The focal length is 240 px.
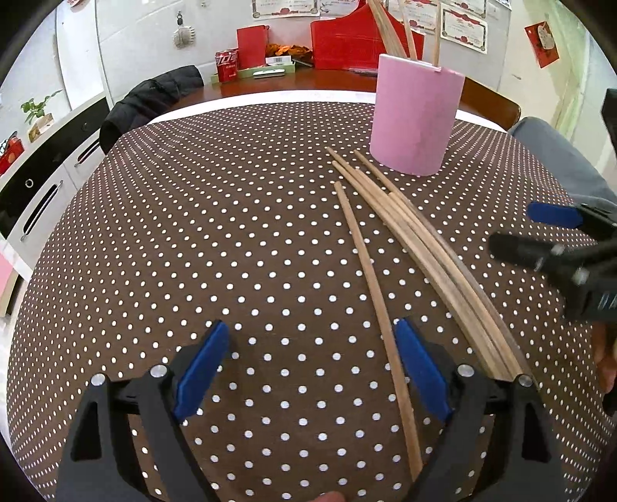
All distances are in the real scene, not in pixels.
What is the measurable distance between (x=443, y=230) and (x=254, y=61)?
0.922 metres

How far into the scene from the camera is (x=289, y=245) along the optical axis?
15.3 centimetres

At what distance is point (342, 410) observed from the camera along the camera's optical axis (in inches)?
3.73

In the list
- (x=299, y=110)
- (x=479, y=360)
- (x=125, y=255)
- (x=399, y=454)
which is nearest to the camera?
(x=399, y=454)

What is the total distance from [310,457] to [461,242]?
0.170 m

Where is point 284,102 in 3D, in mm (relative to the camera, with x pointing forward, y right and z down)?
(339, -44, -263)

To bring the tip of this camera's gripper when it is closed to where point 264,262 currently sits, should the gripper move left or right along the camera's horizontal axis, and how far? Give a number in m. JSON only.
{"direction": "left", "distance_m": 0.028}

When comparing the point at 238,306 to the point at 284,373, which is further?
the point at 238,306

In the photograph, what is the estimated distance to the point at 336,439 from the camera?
86 mm

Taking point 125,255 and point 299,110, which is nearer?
point 125,255

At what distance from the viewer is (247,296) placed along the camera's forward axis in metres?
0.132

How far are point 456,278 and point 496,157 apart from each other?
0.910ft

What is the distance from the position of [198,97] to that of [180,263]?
1.843ft

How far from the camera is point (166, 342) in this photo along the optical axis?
0.371ft

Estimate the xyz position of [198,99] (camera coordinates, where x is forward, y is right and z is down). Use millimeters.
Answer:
(437, -276, -389)

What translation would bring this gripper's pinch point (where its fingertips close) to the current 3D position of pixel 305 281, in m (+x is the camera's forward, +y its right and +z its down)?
(0.007, -0.003, -0.021)

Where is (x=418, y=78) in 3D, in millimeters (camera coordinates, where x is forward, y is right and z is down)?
(131, 84, -139)

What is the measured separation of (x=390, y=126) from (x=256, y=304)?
183 millimetres

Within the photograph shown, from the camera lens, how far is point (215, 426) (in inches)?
3.46

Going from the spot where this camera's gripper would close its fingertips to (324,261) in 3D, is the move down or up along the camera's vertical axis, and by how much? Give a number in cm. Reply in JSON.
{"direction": "up", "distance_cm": 3.3}

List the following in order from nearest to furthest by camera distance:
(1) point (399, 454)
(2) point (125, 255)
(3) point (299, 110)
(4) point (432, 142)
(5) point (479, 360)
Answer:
(1) point (399, 454) → (5) point (479, 360) → (2) point (125, 255) → (4) point (432, 142) → (3) point (299, 110)

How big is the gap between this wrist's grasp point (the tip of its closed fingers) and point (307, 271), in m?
0.029

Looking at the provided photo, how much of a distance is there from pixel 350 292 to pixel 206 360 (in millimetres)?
84

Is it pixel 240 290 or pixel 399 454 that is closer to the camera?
pixel 399 454

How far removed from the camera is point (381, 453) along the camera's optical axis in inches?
3.14

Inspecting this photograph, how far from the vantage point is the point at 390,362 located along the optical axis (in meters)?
0.108

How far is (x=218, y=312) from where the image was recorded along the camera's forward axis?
0.412ft
